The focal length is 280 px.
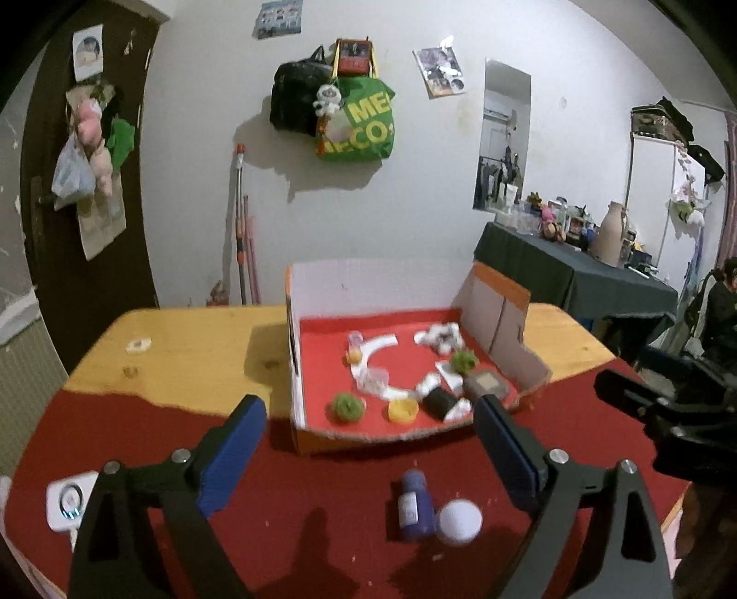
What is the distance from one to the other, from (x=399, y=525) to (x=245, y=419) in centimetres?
15.6

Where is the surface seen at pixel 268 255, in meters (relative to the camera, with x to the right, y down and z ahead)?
(-0.493, -0.317, 1.300)

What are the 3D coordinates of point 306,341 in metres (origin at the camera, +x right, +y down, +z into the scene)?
(-0.088, 0.030, 0.384)

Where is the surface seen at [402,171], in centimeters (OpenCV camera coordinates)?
(15.2, -68.2, 116.9)

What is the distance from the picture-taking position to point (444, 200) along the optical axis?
4.119 ft

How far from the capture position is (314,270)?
360 mm

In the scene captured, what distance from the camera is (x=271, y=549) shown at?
15.0cm

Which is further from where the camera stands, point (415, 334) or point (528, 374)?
point (415, 334)

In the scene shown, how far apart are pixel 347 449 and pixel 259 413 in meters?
0.162

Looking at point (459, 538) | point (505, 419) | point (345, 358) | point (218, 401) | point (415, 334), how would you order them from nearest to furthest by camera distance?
point (505, 419), point (459, 538), point (218, 401), point (345, 358), point (415, 334)

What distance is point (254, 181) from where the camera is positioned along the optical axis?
3.647ft

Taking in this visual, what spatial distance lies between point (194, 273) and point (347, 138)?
1.025 metres

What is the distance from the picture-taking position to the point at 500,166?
3.573 metres

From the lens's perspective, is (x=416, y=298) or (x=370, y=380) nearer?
(x=370, y=380)

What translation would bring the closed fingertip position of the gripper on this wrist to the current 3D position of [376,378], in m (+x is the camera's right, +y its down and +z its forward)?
(0.008, 0.029, 0.176)

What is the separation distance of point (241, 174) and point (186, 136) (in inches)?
15.69

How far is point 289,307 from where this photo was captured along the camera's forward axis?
25.8 cm

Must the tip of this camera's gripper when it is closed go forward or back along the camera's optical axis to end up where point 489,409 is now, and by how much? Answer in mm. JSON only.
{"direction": "back", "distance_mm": 35}

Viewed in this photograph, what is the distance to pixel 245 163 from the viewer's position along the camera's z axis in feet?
3.479

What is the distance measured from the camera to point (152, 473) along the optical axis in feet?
0.177

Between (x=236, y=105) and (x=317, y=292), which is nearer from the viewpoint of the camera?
(x=317, y=292)

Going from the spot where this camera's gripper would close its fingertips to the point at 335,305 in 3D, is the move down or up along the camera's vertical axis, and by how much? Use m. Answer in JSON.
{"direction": "up", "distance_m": 0.054}

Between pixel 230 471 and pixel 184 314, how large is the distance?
47.1cm

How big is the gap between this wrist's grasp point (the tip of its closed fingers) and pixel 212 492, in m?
0.085

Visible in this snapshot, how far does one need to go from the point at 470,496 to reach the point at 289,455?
16.6cm

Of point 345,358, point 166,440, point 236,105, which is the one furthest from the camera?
point 236,105

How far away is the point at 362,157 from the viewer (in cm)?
102.4
